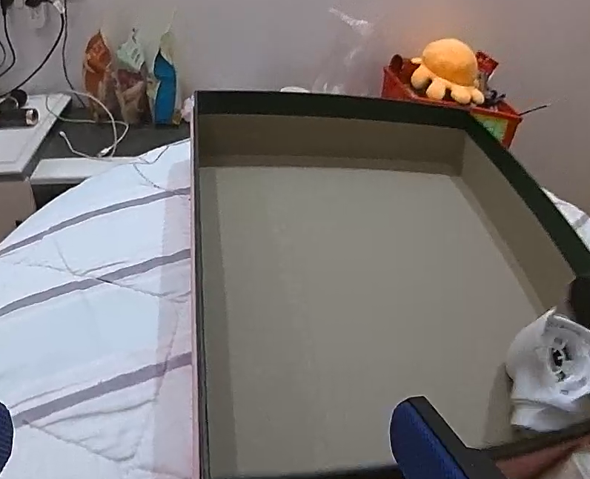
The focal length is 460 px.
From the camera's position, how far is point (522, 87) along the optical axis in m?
1.232

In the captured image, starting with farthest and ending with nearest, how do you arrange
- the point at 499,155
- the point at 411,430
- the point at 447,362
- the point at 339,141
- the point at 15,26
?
the point at 15,26 > the point at 339,141 > the point at 499,155 > the point at 447,362 > the point at 411,430

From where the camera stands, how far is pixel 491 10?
1.077 meters

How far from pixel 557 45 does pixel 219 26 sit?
1.012 metres

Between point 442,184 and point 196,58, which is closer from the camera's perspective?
point 442,184

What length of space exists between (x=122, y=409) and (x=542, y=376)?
0.200 m

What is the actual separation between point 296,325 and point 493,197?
20.6cm

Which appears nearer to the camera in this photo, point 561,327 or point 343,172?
point 561,327

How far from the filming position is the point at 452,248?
31.2 centimetres

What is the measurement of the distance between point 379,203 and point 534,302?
0.135 metres

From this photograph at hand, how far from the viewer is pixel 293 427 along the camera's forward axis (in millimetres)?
195

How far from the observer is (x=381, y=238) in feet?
1.005

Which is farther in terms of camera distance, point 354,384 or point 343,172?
point 343,172

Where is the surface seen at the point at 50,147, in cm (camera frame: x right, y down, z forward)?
(-55.4, -22.4, 93.1)

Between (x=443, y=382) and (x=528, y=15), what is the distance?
50.55 inches

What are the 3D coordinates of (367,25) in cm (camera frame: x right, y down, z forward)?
(18.2, -48.0, 95.1)

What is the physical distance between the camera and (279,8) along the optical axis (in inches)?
40.80

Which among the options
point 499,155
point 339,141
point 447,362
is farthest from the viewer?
point 339,141

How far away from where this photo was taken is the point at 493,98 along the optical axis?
3.585 feet

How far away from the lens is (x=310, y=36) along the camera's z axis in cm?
109.2

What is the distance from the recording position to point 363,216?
1.058 ft

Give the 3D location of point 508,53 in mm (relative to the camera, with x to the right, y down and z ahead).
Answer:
(646, -538, 1157)
